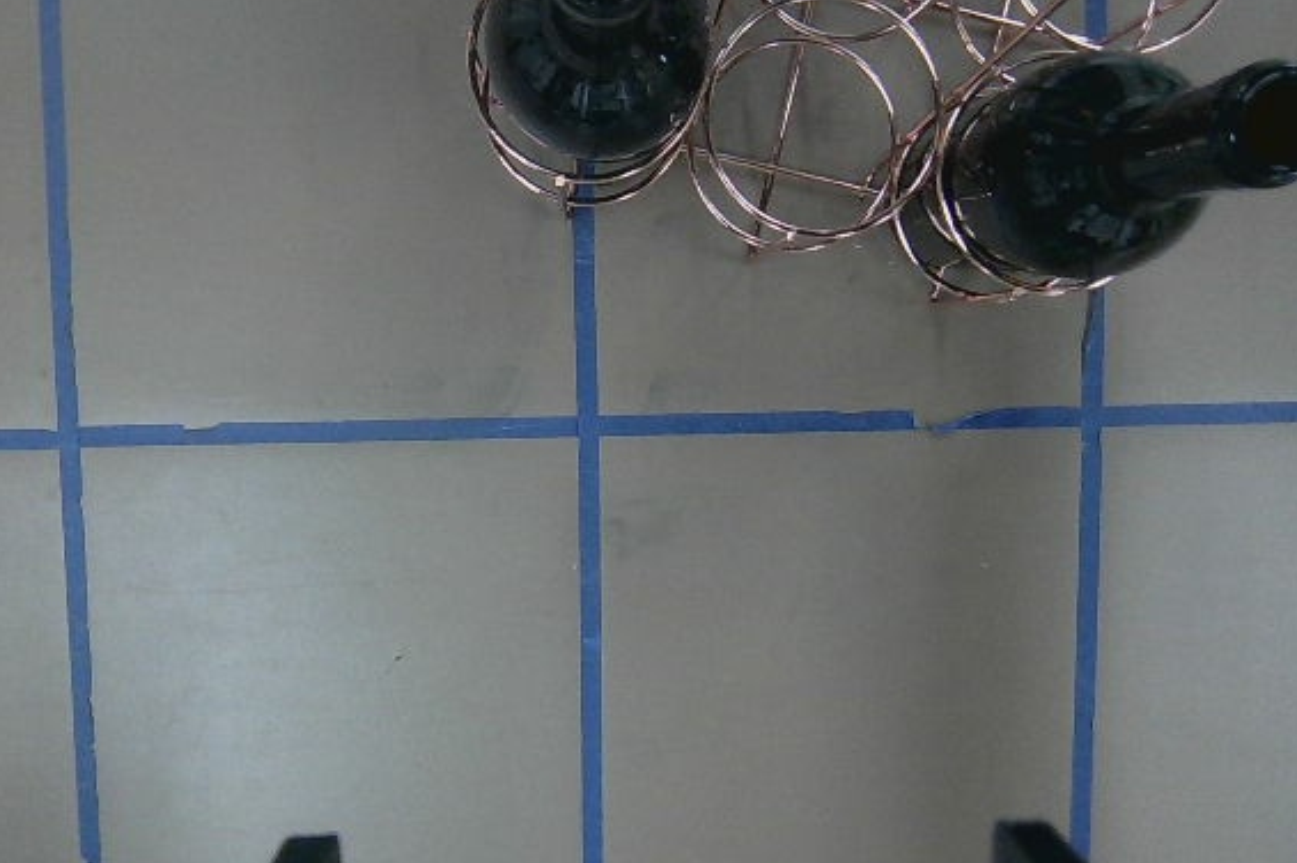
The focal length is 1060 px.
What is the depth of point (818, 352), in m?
0.495
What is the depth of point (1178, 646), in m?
0.508
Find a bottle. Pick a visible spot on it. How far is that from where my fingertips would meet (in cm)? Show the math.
Where the fingertips would meet: pixel (661, 851), depth ~ 16.0 cm
Bottle: pixel (600, 17), depth ~ 24.3 cm
Ahead = object depth - fingertip depth = 24.3 - 16.0 = 8.3 cm
Right of the fingertips ~ -0.8 cm
Down from the fingertips ~ -16.0 cm
Distance = sqrt(ahead**2 + right**2 + down**2) = sqrt(8.3**2 + (-0.8)**2 + (-16.0)**2) = 18.0 cm
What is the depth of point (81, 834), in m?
0.513
